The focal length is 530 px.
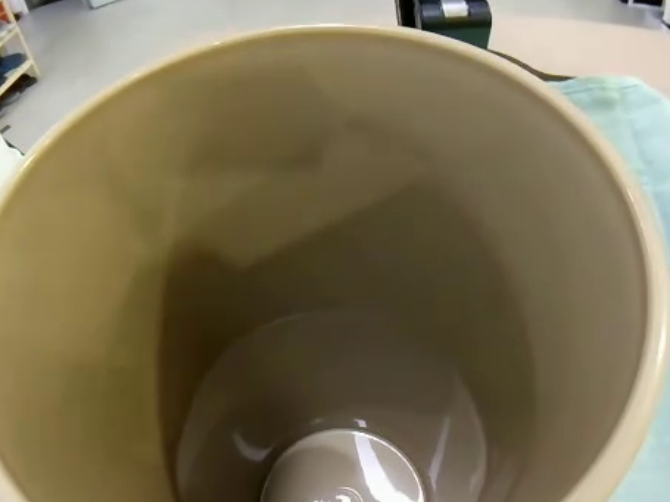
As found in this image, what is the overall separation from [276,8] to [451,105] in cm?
294.6

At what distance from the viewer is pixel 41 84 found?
8.639ft

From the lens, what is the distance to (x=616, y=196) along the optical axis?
84 millimetres

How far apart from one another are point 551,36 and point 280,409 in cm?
41.7

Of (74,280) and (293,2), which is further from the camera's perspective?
(293,2)

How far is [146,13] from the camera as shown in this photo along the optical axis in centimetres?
306.2

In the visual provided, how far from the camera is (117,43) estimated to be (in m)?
2.801

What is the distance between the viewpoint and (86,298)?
0.362 ft

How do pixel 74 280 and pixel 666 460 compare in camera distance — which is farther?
pixel 666 460

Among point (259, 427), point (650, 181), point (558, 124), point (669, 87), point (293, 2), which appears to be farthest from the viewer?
point (293, 2)

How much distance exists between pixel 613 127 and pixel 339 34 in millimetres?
261

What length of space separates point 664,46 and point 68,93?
8.942 ft

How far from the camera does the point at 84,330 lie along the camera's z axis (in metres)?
0.109

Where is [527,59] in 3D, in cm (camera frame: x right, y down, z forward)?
(15.6, -15.7, 39.9)

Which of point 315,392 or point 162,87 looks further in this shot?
point 315,392

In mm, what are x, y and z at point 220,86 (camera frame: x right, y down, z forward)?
(-26, -38, 118)

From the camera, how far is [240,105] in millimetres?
122

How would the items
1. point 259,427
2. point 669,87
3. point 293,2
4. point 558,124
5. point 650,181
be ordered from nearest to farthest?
point 558,124, point 259,427, point 650,181, point 669,87, point 293,2

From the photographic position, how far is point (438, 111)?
0.378ft

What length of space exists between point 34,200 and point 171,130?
0.036 m

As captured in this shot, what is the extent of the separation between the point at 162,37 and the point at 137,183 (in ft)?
9.782

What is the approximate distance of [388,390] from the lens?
15.9 centimetres

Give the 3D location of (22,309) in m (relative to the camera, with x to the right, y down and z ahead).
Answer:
(-0.062, 0.011, 0.093)
